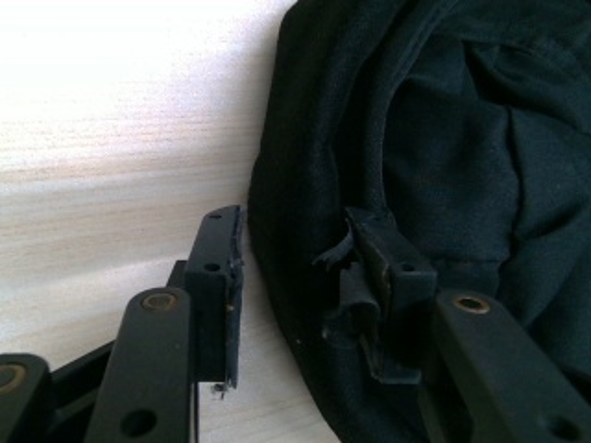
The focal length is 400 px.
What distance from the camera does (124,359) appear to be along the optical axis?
5.6 centimetres

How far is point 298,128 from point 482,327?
5.8cm

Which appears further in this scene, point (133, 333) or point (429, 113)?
point (429, 113)

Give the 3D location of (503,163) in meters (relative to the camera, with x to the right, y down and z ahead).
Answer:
(0.060, -0.017, 0.122)

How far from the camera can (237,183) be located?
0.467 ft

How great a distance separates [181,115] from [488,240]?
0.339ft

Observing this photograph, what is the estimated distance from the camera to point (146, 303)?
0.070 meters

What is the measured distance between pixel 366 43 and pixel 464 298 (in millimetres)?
63

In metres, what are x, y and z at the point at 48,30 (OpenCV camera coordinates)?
(-0.073, -0.057, 0.112)

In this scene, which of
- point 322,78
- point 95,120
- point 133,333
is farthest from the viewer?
point 95,120

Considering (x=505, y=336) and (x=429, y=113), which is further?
(x=429, y=113)

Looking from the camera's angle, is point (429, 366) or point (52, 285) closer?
point (429, 366)

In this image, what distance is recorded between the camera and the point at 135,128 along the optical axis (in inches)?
4.91

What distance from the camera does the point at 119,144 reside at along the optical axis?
4.81 inches

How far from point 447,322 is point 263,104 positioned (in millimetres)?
105

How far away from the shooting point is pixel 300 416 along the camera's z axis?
157 mm

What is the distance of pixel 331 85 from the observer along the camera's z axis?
9.7 cm

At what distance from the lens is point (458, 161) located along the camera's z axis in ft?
0.412

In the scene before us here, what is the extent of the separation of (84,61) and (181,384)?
10.7 cm

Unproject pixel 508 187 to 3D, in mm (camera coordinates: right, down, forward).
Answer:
(62, -10, 123)

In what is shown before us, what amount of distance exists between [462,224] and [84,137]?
11.6cm

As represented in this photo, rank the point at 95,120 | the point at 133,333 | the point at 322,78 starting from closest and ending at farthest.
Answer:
the point at 133,333
the point at 322,78
the point at 95,120

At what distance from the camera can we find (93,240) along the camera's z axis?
4.67 inches
